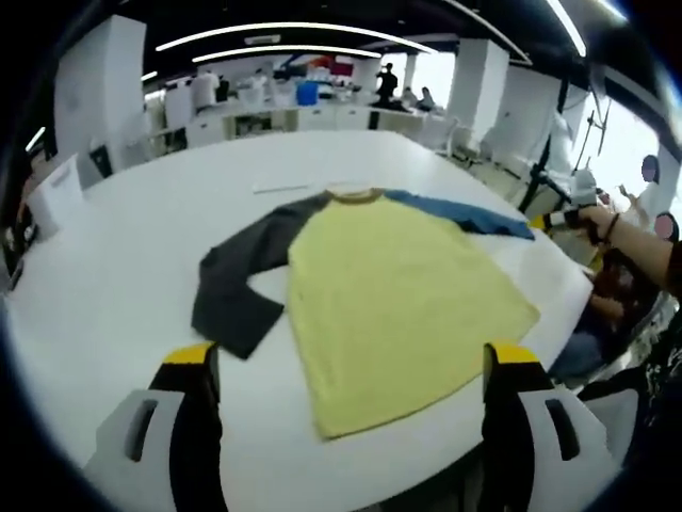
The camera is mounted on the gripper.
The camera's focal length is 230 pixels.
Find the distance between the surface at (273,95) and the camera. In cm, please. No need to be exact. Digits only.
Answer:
180
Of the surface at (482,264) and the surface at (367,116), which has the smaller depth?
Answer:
surface at (482,264)
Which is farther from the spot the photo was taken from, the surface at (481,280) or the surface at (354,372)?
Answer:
surface at (481,280)
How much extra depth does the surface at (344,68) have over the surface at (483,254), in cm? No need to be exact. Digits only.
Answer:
358
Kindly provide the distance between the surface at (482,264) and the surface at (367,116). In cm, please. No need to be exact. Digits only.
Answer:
239
